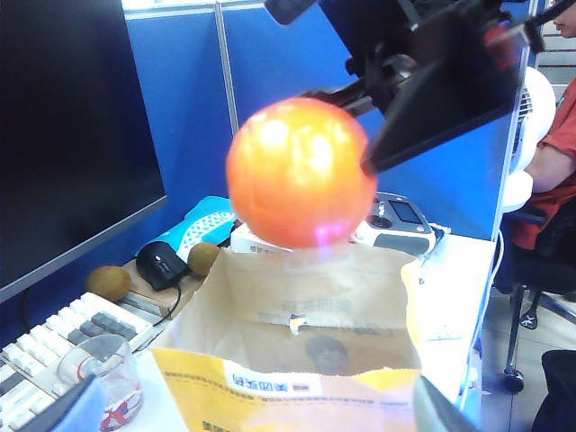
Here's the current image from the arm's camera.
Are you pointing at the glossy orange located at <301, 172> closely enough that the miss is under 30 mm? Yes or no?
Yes.

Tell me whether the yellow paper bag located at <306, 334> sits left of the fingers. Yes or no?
No.

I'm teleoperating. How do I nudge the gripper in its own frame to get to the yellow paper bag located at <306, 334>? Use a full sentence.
The fingertips will meet the yellow paper bag located at <306, 334> after a gripper-frame move of 16 mm right, 162 mm down and 177 mm forward.

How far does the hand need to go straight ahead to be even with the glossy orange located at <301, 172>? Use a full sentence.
To be level with the glossy orange located at <301, 172>, the gripper must still advance 110 mm.

